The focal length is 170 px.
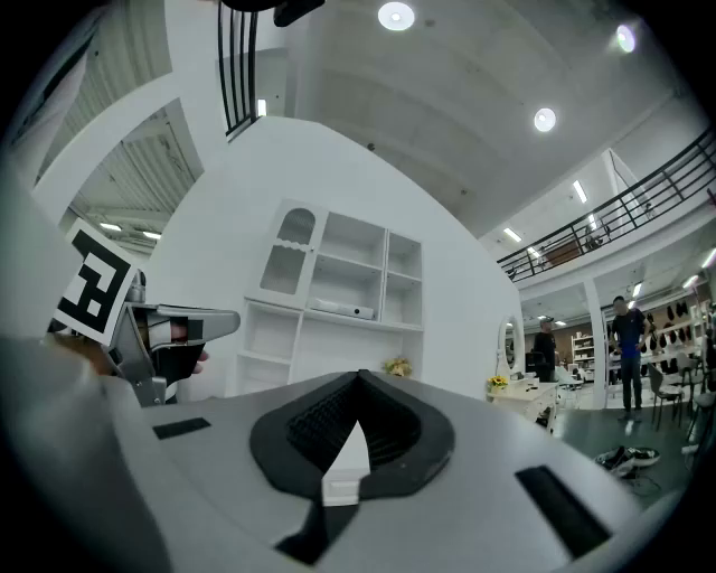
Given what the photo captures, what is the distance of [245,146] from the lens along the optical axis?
4.246ft

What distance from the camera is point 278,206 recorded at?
1.184 meters

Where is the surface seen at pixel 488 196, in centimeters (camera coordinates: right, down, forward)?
(414.8, -293.0, 427.3)

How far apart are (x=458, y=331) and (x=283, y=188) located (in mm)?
1972

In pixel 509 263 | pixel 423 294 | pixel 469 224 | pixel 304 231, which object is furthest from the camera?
pixel 469 224

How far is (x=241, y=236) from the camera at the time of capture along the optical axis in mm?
1028

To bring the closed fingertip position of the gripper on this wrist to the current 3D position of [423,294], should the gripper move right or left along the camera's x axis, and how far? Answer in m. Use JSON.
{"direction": "right", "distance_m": 0.417}

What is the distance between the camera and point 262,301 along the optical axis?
0.732m

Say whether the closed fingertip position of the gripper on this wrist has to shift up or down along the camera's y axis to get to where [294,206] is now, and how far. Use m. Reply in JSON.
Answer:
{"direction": "up", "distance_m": 0.543}

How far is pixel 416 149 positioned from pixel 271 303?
17.714 ft

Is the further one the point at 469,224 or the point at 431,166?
the point at 469,224

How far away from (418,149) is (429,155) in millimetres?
345

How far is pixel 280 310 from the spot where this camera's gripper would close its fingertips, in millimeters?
799

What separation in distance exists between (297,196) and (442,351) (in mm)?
1756

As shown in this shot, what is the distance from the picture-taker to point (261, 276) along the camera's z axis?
758mm

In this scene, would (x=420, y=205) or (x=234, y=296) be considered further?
(x=420, y=205)

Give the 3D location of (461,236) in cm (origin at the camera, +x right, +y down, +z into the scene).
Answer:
(124.2, -61.8, 183.0)

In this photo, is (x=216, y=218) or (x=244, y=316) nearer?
(x=244, y=316)

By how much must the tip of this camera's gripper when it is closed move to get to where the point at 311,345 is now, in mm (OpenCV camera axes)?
(-277, 292, 855)

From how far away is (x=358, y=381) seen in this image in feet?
0.328

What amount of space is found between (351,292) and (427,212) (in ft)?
4.446

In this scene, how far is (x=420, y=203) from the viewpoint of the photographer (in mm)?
1760

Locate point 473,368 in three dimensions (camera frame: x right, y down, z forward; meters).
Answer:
(1.069, 0.759, 1.315)

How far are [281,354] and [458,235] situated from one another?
6.968 ft

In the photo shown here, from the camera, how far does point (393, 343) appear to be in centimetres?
112.8

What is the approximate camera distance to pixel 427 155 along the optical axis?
3918mm

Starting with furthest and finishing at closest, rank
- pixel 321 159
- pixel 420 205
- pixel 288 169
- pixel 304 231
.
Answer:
pixel 420 205 → pixel 321 159 → pixel 288 169 → pixel 304 231
